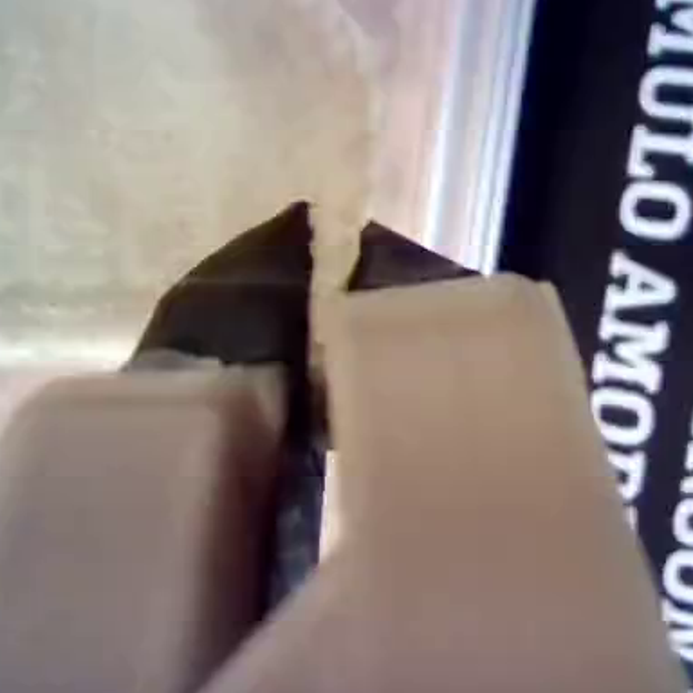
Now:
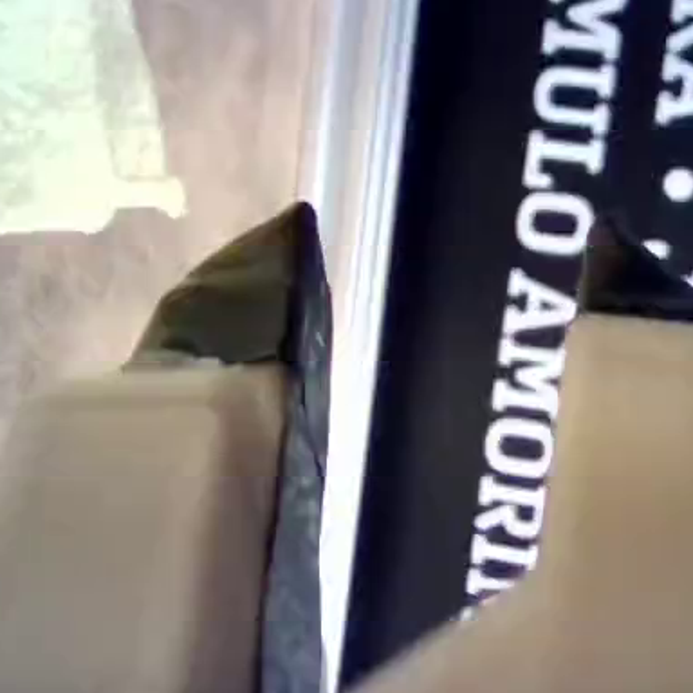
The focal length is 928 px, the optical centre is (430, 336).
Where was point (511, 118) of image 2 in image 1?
[617, 115]
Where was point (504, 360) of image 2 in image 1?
[604, 334]
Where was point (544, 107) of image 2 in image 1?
[648, 103]
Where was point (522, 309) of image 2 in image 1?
[622, 288]
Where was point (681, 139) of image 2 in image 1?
out of view
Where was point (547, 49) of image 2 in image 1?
[652, 51]
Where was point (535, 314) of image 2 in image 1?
[635, 293]
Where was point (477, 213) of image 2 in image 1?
[583, 201]
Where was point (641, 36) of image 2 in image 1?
out of view
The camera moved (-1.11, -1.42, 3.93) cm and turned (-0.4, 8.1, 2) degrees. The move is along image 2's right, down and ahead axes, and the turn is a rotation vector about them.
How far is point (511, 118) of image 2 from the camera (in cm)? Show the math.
Match in image 1: (617, 115)
Lens distortion: small
With the camera's turn undone = (617, 115) rotated by (0.4, -8.1, -2) degrees = (476, 108)
Disparity in x = 476 - 511 = -35 px
Pixels from centre = 476 - 430 = 46 px
Depth = (focal length × move right - pixels from centre × move ahead) / disparity = (928 × (-1.11) - 46 × 3.93) / (-35) = (-1030.08 - 180.78) / (-35) = -1210.86 / (-35) = 34.6 cm
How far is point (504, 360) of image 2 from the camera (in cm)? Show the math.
Match in image 1: (604, 334)
Lens distortion: small
With the camera's turn undone = (604, 334) rotated by (0.4, -8.1, -2) degrees = (471, 324)
Disparity in y = 324 - 360 = -36 px
Pixels from centre = 324 - 336 = -12 px
Depth = (focal length × move down - pixels from centre × move ahead) / disparity = (928 × (-1.42) - (-12) × 3.93) / (-36) = (-1317.76 - (-47.16)) / (-36) = -1270.6 / (-36) = 35.3 cm
